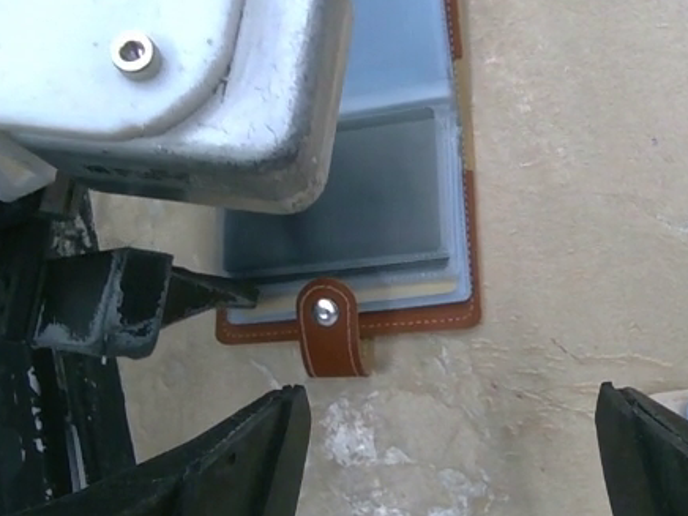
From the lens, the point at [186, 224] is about 293 mm away.
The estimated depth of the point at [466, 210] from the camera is 247 mm.
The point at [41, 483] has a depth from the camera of 292 mm.
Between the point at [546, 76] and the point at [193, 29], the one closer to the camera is the point at [193, 29].
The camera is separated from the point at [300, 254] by 257 mm.
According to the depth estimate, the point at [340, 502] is 250 mm from the camera.
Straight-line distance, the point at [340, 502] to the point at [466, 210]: 115 mm.
